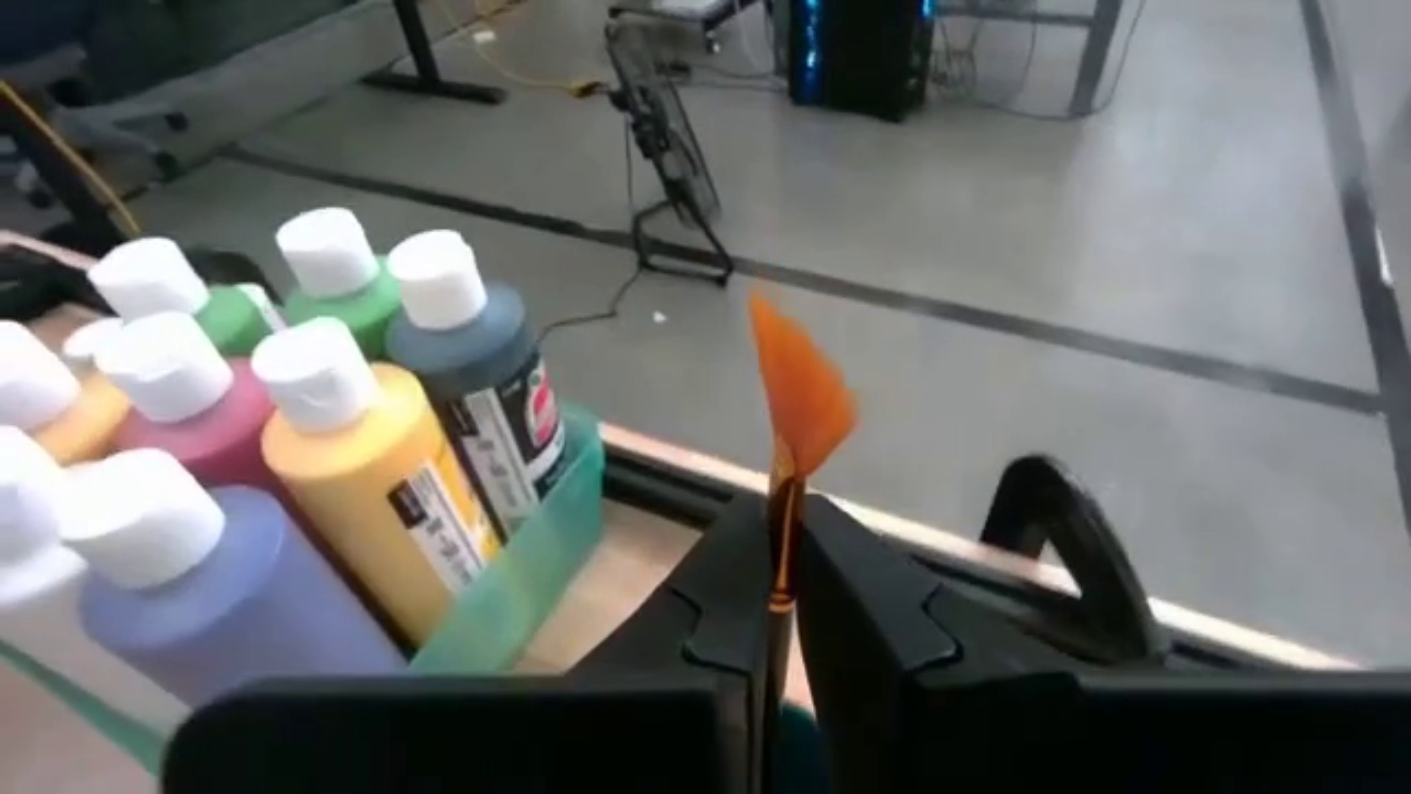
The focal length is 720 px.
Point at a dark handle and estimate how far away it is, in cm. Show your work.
Location: (1046, 510)
Edges: (999, 483), (1168, 637)
Apparent size = sqrt((1168 - 999)**2 + (637 - 483)**2) = 229 px
Actual size ~ 9.4 cm
Depth = focal length * actual size / apparent size = 720 * 9.4 / 229 = 29.6 cm
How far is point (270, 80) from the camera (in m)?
3.09
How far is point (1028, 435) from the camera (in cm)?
147.6
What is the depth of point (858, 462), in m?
1.46
